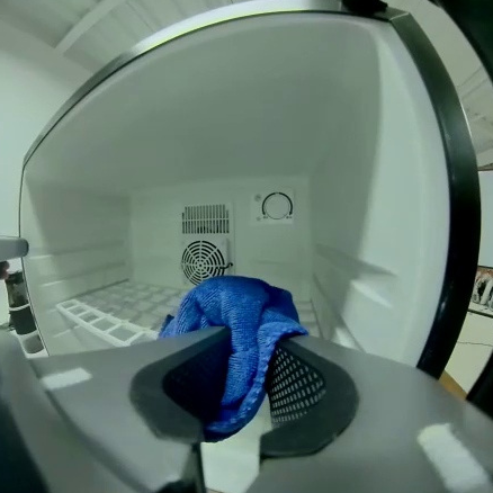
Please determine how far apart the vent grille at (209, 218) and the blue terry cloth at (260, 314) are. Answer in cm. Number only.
21.1
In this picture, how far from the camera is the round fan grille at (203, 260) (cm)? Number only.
27.3
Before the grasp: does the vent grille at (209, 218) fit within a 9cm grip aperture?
Yes.
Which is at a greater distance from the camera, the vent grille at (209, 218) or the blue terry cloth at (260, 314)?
vent grille
